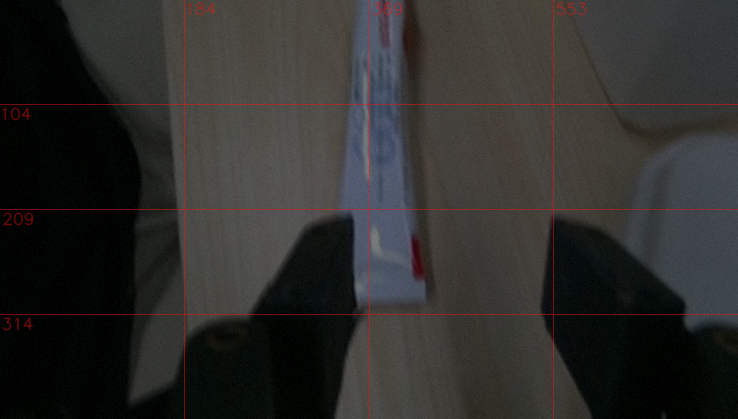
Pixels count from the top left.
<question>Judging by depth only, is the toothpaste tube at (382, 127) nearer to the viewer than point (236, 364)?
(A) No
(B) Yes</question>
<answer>(A)</answer>
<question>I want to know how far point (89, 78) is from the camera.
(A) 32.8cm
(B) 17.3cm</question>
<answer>(A)</answer>
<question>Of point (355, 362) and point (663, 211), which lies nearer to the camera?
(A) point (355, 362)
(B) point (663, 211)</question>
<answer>(B)</answer>
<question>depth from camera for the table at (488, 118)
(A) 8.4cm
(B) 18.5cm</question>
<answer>(B)</answer>
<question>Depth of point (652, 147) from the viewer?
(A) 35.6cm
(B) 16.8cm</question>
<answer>(B)</answer>
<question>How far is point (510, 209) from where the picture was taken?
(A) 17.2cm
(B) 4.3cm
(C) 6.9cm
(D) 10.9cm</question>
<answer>(A)</answer>
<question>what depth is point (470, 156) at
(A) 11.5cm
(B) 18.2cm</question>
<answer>(B)</answer>
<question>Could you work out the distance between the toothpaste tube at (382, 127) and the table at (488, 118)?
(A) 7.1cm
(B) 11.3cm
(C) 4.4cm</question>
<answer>(C)</answer>
